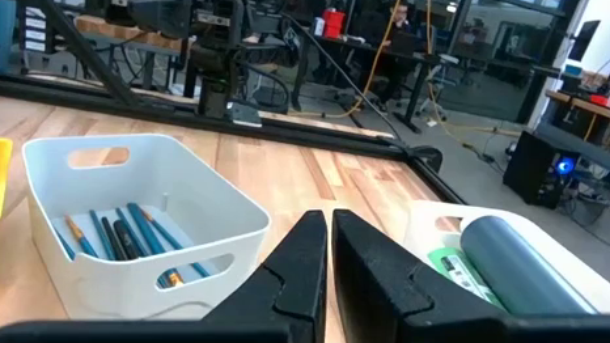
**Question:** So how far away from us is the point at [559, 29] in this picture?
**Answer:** Around 3888 mm.

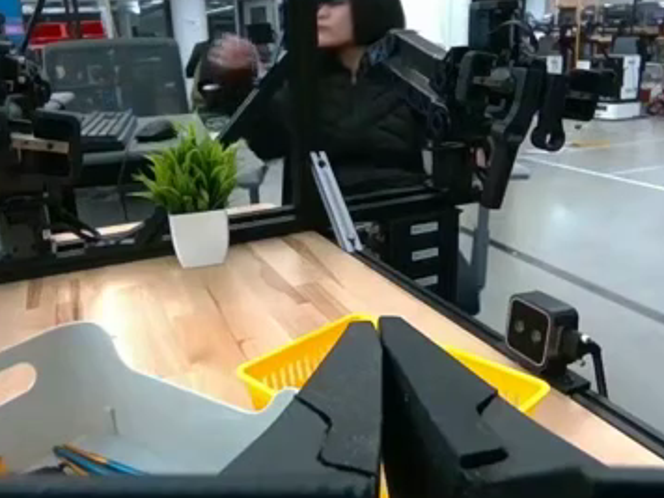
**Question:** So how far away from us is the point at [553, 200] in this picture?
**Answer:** Around 3773 mm.

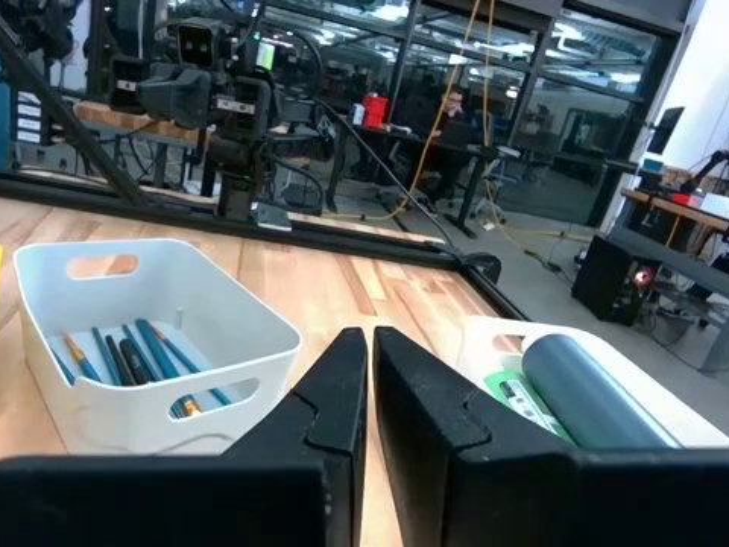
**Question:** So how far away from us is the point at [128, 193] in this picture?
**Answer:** Around 688 mm.

